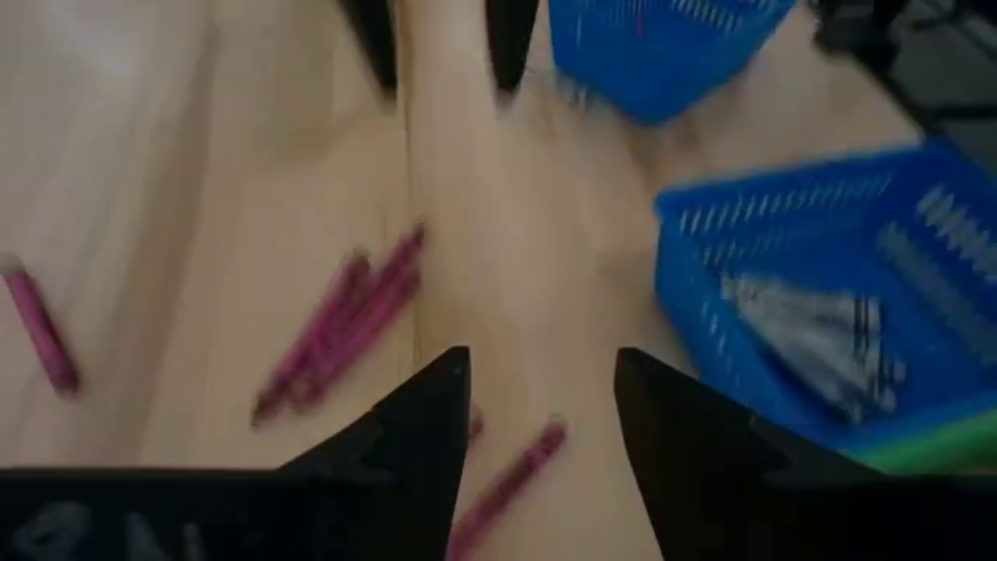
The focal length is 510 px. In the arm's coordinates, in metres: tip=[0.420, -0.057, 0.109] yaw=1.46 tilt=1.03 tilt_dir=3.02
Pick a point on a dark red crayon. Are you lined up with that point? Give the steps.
Dark red crayon: at (479, 519)
Where the gripper would land, going straight down: (524, 509)
Offset right in the picture ≈ -0.017 m
Offset up in the picture ≈ -0.004 m
Picture right, in the arm's axes = (cos(yaw), sin(yaw)) = (cos(1.46), sin(1.46)) = (0.111, 0.994)
Picture up, in the arm's axes = (-sin(yaw), cos(yaw)) = (-0.994, 0.111)
Move = offset right * picture right + offset up * picture up = -0.017 * (0.111, 0.994) + (-0.004) * (-0.994, 0.111) = (0.002, -0.017) m
New position = tip + move = (0.420, -0.057) + (0.002, -0.017) = (0.422, -0.074) m
Length of the move = sqrt(0.002^2 + (-0.017)^2) = 0.017 m
Lined up (within 0.02 m)? 0.017 < 0.02, so yes
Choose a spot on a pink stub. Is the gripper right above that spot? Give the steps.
Pink stub: at (47, 332)
Where the gripper would land, going straight down: (524, 509)
Offset right in the picture ≈ -0.210 m
Offset up in the picture ≈ 0.067 m
Picture right, in the arm's axes = (cos(yaw), sin(yaw)) = (cos(1.46), sin(1.46)) = (0.111, 0.994)
Picture up, in the arm's axes = (-sin(yaw), cos(yaw)) = (-0.994, 0.111)
Move = offset right * picture right + offset up * picture up = -0.210 * (0.111, 0.994) + 0.067 * (-0.994, 0.111) = (-0.090, -0.201) m
New position = tip + move = (0.420, -0.057) + (-0.090, -0.201) = (0.330, -0.258) m
Length of the move = sqrt((-0.090)^2 + (-0.201)^2) = 0.220 m
Lined up (within 0.02 m)? 0.220 >= 0.02, so no
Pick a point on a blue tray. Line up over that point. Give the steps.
Blue tray: at (866, 225)
Where the gripper would land, going straight down: (524, 509)
Offset right in the picture ≈ 0.181 m
Offset up in the picture ≈ 0.136 m
Picture right, in the arm's axes = (cos(yaw), sin(yaw)) = (cos(1.46), sin(1.46)) = (0.111, 0.994)
Picture up, in the arm's axes = (-sin(yaw), cos(yaw)) = (-0.994, 0.111)
Move = offset right * picture right + offset up * picture up = 0.181 * (0.111, 0.994) + 0.136 * (-0.994, 0.111) = (-0.115, 0.195) m
New position = tip + move = (0.420, -0.057) + (-0.115, 0.195) = (0.305, 0.138) m
Length of the move = sqrt((-0.115)^2 + 0.195^2) = 0.226 m
Already lined up (within 0.02 m)? 0.226 >= 0.02, so no
